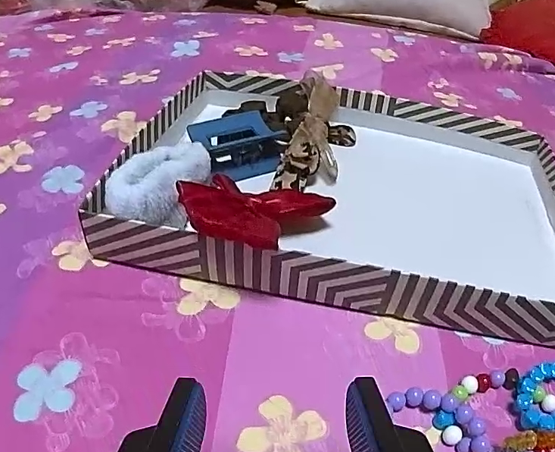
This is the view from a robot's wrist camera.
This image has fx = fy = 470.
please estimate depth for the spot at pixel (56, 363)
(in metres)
0.218 m
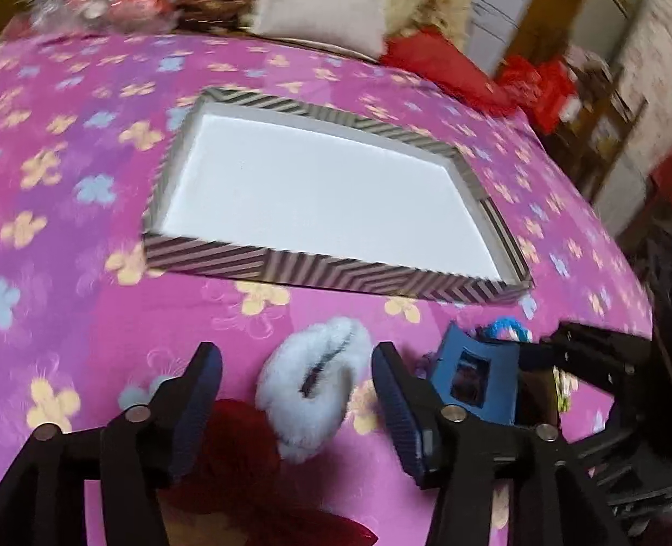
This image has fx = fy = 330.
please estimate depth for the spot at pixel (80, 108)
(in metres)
0.276 m
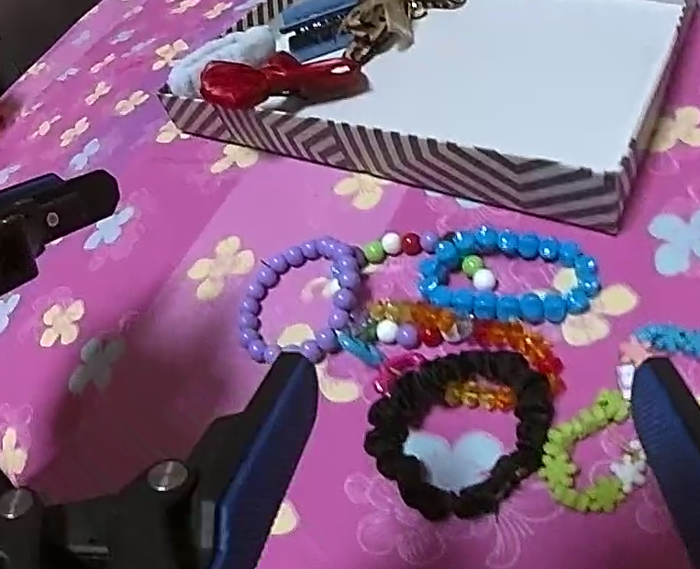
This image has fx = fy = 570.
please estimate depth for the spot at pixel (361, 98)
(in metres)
0.347 m
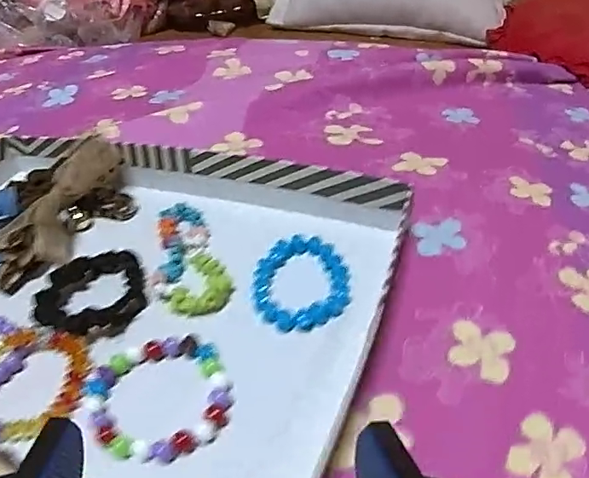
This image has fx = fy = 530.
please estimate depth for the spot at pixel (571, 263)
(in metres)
0.299 m
